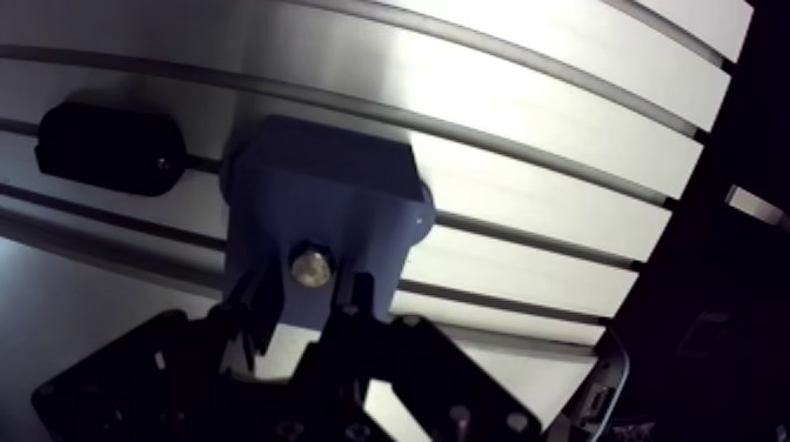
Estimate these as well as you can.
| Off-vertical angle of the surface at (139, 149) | 80° |
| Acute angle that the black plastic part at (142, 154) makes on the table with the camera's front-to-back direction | 70° |
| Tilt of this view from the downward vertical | 28° |
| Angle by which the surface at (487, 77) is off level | 0° |
